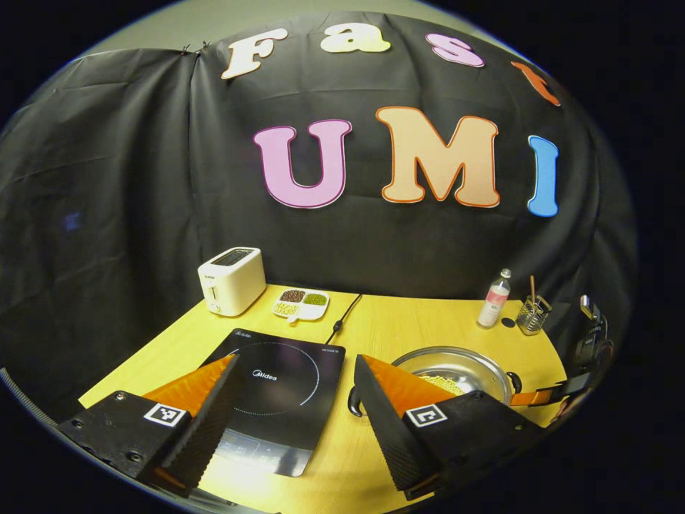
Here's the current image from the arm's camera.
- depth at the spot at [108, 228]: 39.9cm
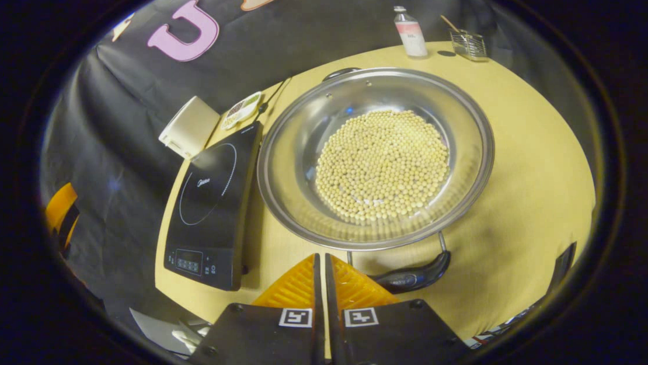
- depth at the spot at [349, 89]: 25.4cm
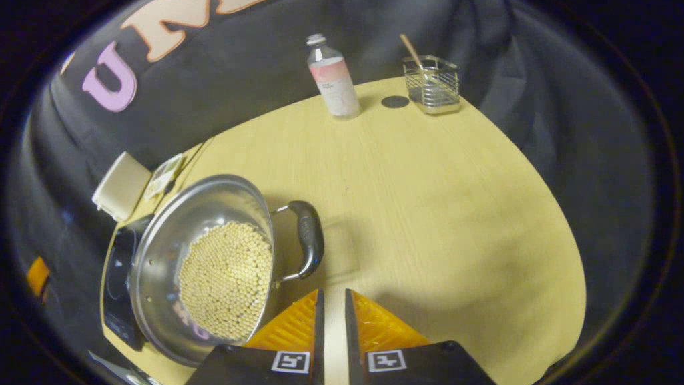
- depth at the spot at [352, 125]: 36.5cm
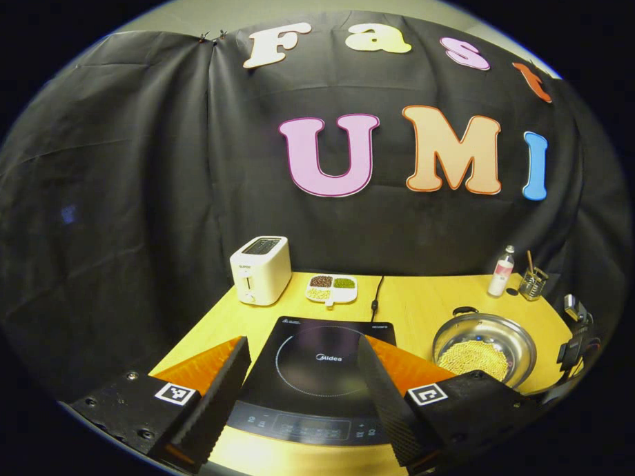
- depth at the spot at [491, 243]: 60.6cm
